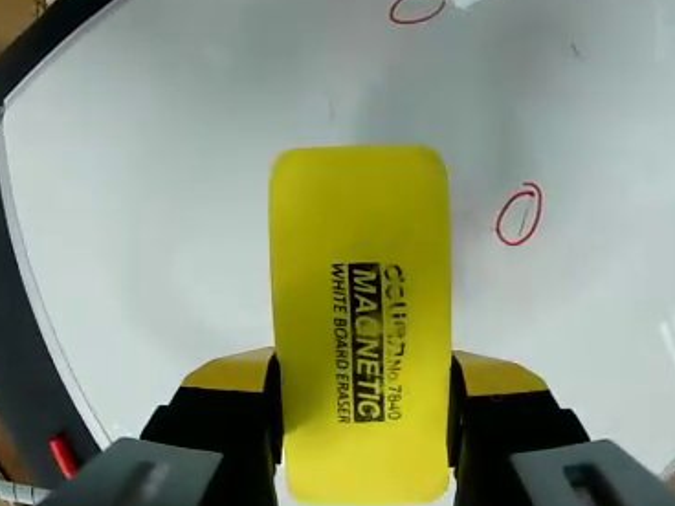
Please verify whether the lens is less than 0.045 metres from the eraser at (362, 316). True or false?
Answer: False
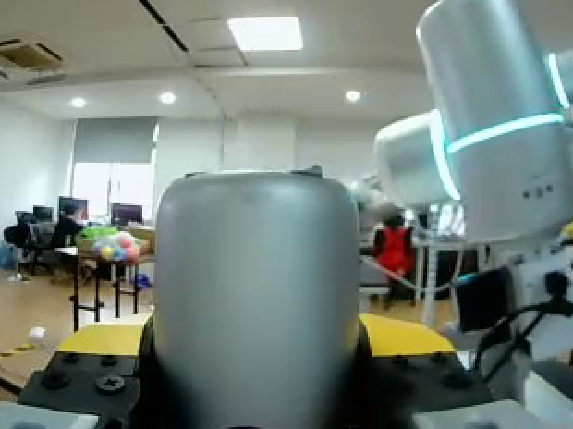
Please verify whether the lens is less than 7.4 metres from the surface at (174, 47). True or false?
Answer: True
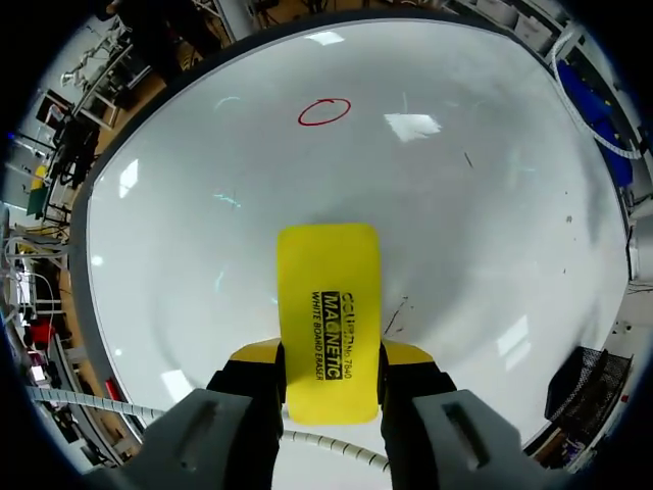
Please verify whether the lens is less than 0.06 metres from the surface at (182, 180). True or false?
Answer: False
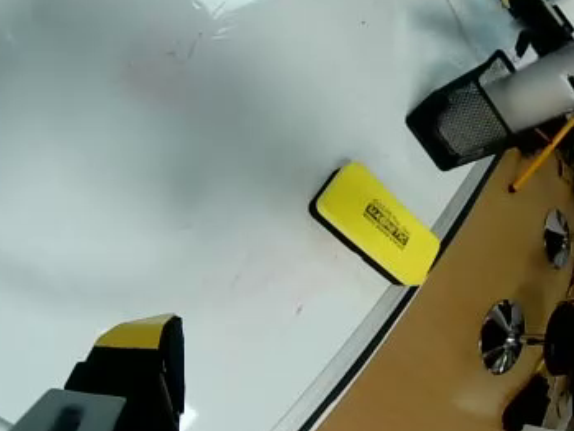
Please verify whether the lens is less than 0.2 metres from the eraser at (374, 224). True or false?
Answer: False
